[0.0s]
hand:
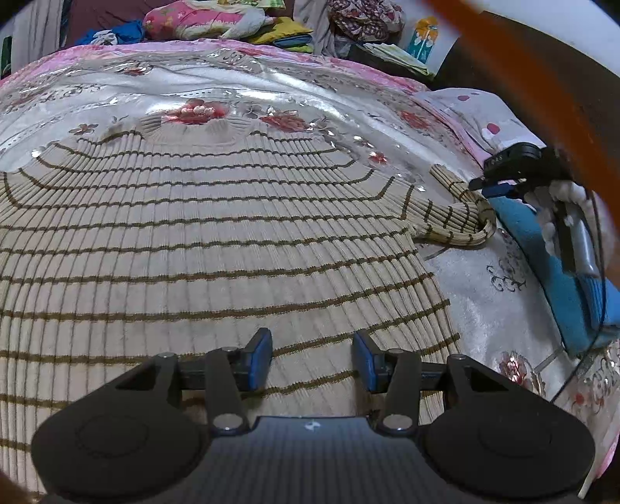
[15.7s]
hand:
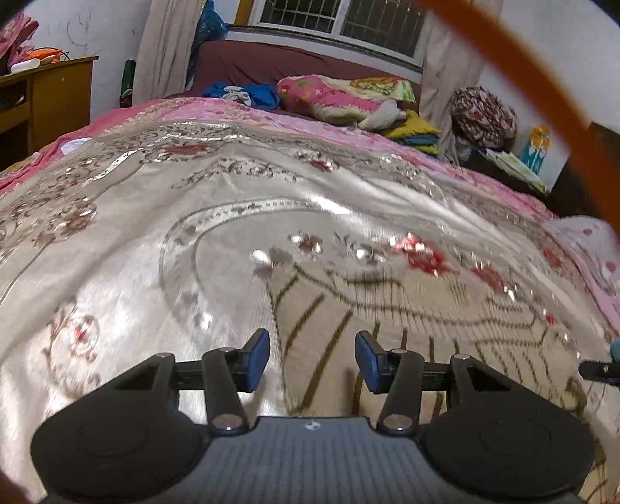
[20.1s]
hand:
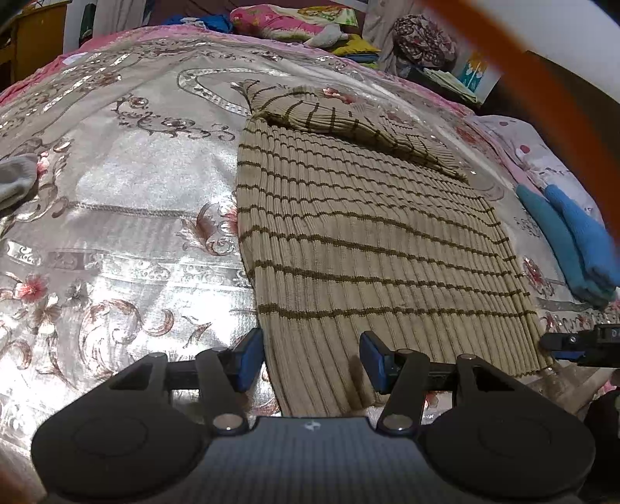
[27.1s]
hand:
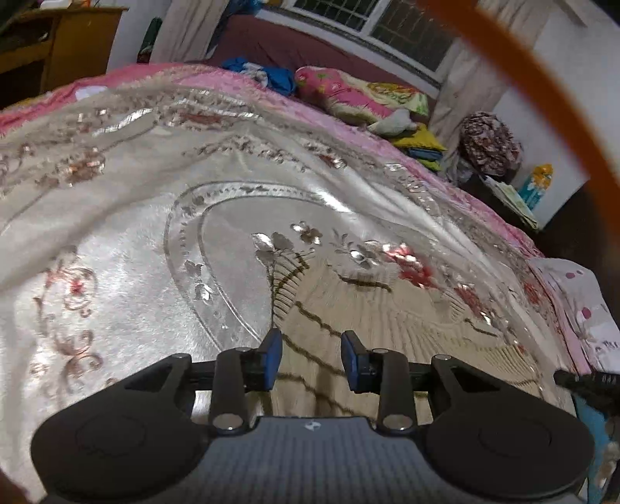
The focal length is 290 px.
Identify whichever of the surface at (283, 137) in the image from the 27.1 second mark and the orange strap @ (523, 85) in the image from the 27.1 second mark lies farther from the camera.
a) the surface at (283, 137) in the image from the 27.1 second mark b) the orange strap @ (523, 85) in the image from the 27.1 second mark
b
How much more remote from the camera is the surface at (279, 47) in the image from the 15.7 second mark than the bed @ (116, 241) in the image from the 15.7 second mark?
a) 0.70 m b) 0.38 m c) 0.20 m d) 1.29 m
d
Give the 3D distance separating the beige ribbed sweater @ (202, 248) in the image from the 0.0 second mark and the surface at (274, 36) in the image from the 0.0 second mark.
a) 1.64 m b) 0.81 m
a
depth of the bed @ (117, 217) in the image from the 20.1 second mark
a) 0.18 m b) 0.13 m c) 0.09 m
a
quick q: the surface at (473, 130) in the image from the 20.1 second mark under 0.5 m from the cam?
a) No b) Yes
a
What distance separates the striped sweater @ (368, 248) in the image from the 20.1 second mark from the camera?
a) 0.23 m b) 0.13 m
a
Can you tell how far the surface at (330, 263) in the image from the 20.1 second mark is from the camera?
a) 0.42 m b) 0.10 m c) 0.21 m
c
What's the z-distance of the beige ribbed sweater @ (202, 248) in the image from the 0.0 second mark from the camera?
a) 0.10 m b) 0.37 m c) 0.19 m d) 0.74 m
c
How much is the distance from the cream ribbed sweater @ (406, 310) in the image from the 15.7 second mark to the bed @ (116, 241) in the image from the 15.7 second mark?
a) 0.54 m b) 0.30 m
b
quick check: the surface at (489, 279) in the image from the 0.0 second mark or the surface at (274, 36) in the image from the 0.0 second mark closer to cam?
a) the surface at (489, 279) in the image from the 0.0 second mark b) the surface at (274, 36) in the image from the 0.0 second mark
a
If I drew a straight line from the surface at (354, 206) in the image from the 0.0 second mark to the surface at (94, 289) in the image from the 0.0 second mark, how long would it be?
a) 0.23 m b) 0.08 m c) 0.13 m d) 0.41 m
a
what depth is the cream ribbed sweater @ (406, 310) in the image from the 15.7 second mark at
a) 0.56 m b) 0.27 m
b
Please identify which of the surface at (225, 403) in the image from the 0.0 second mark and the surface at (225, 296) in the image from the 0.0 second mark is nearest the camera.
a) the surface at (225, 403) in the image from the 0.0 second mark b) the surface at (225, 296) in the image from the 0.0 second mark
a
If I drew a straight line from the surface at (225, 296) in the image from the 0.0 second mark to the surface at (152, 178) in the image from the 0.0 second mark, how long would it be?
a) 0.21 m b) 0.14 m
b
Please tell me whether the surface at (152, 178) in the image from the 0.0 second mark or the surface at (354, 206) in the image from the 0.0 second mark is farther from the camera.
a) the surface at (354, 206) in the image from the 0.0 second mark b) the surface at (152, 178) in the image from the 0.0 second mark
a
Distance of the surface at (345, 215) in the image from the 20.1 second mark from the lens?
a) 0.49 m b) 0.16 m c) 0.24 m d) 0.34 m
c
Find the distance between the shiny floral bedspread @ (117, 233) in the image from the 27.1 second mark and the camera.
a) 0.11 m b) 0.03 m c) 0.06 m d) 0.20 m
d
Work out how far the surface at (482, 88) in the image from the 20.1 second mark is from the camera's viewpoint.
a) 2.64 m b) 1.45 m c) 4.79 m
b
